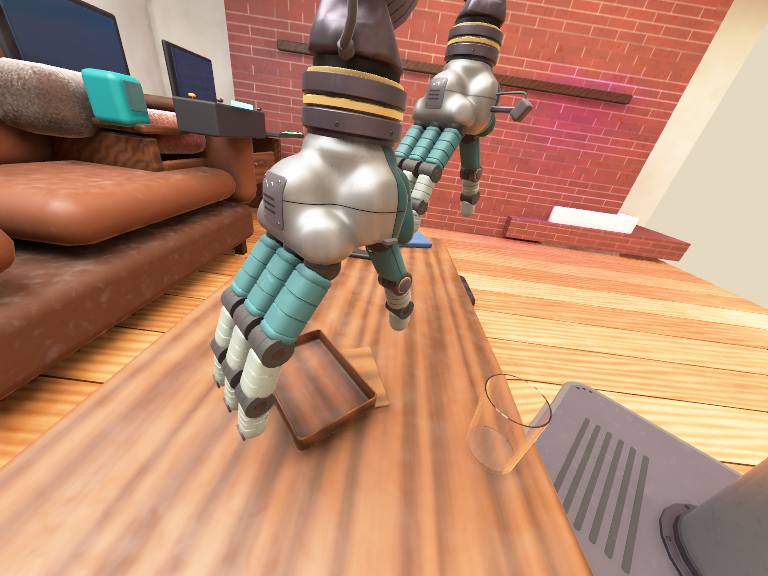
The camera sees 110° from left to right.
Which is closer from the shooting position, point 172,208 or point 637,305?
point 172,208

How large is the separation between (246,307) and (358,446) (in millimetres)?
238

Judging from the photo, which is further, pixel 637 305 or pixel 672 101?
pixel 672 101

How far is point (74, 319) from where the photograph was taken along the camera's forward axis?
79.3cm

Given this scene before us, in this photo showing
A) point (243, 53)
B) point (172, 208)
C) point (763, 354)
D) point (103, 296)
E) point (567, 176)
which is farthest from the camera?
point (567, 176)

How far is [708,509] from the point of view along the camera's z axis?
1.362ft

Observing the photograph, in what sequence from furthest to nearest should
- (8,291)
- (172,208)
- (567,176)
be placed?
1. (567,176)
2. (172,208)
3. (8,291)

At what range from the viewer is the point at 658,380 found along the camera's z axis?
1.228 m

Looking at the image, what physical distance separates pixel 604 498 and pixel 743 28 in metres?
4.594

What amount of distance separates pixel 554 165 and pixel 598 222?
79.8 centimetres

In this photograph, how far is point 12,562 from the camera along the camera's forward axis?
0.753 feet

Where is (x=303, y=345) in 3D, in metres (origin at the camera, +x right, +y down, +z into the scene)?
(-0.145, 0.104, 0.489)

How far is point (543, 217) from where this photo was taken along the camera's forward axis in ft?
9.402

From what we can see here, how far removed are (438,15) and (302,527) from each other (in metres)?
3.101

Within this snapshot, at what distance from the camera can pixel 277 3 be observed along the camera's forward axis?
216.4cm

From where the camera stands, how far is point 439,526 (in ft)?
0.951

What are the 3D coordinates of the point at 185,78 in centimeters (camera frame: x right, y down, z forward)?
(-134.3, -141.8, 183.1)

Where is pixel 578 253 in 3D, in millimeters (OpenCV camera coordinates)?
(2060, -365, 2866)

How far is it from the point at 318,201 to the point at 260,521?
1.046ft

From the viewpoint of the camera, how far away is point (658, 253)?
9.424ft

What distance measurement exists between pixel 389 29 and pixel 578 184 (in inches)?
129.65

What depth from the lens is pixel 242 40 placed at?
2284mm

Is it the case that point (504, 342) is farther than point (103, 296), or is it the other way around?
point (504, 342)
